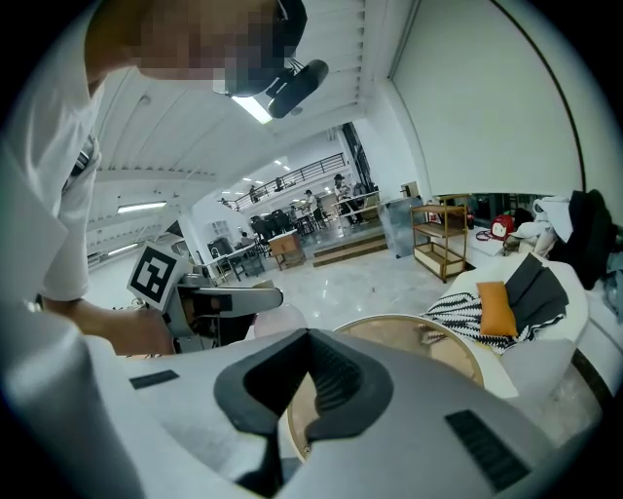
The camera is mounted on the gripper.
[request] Pick the nearer of the point at (373, 287) and the point at (275, 188).
[reply] The point at (373, 287) is closest.
[request] At which pixel can you see any table, and how far away, in m?
[reply] (429, 340), 0.4 m
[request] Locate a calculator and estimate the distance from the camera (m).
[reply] I don't see any calculator in this image.
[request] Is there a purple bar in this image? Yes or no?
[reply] No.
